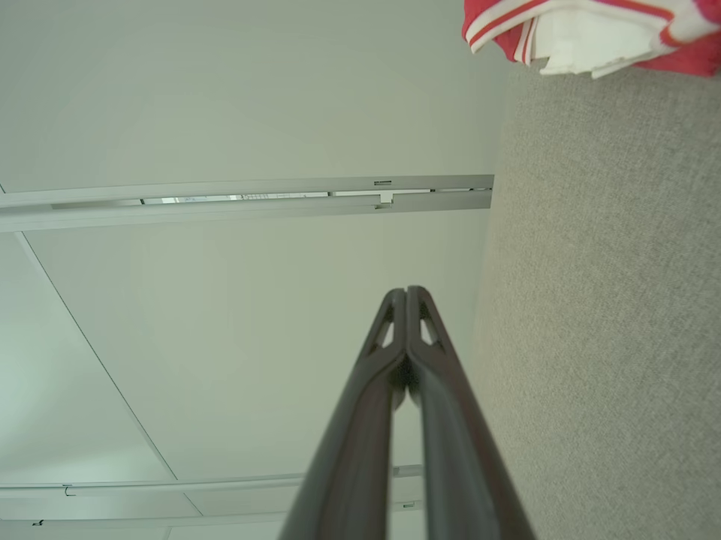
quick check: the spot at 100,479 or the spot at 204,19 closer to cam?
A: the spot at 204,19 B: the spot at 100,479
A
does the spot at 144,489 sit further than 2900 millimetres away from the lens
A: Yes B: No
B
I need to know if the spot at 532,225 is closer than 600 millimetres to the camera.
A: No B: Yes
B
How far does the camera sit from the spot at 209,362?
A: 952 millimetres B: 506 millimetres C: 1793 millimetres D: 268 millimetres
A
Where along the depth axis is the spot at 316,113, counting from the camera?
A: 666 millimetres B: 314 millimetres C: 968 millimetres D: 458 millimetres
A
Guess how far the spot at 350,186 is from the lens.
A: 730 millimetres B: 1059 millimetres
A
